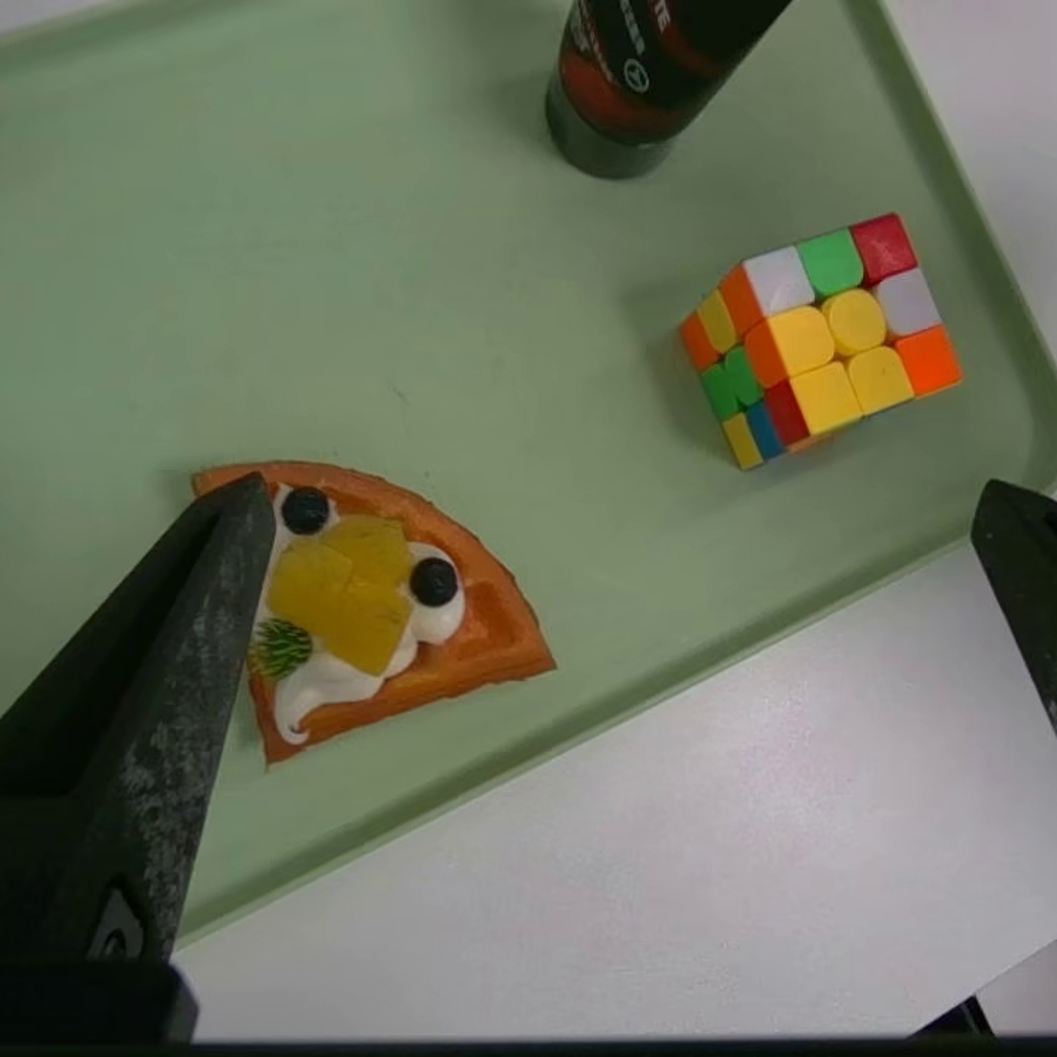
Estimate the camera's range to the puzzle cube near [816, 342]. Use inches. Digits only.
10.8

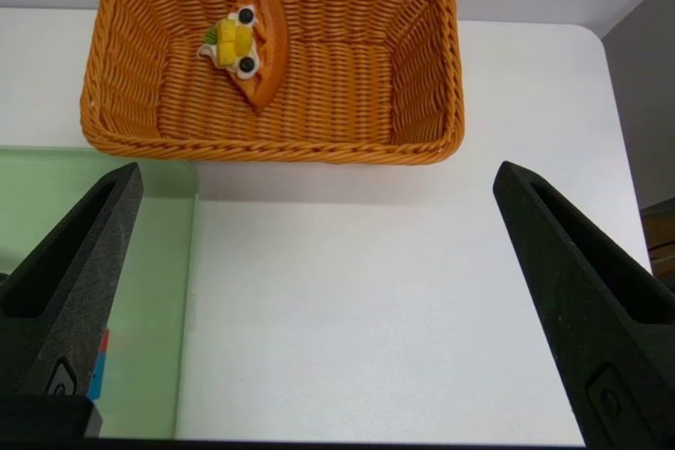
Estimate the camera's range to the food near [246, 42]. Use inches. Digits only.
14.9

